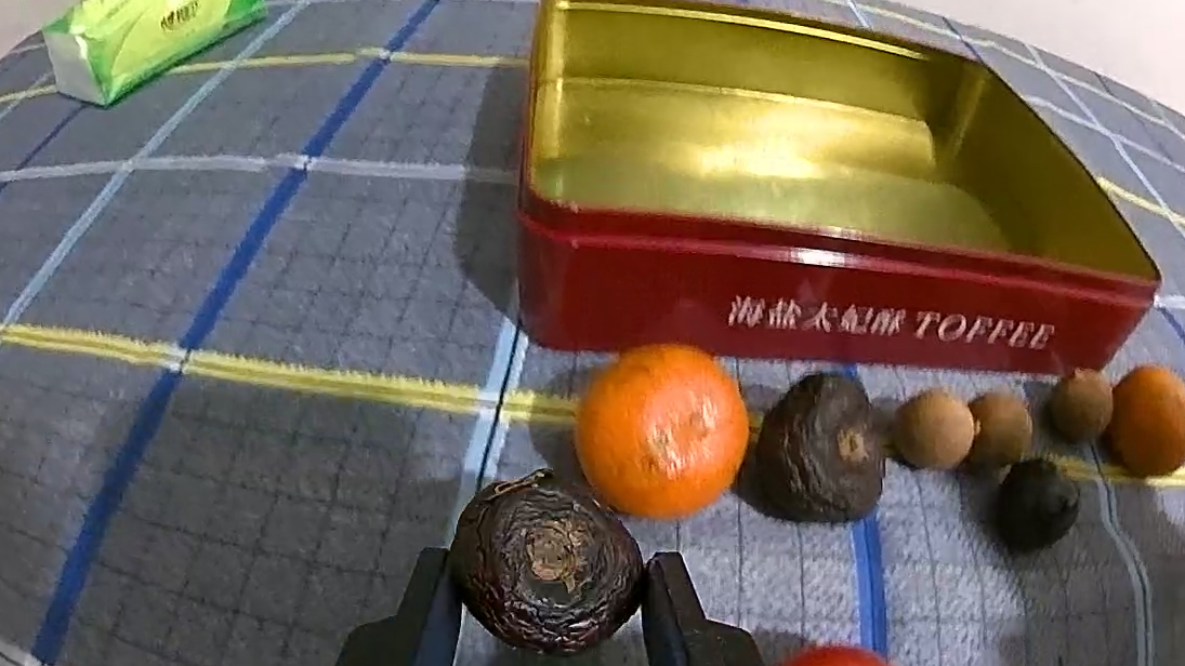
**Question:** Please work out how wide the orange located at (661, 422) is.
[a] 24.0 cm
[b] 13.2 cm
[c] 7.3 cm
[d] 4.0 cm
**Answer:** [d]

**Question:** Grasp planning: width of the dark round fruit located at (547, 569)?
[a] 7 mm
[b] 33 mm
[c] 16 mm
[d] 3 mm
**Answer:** [b]

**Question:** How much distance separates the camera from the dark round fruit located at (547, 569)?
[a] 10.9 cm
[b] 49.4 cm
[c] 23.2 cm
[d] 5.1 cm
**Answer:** [a]

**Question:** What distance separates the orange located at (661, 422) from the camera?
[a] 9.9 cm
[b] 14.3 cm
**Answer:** [b]

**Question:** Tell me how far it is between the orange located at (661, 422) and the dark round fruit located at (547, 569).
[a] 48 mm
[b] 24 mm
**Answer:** [a]

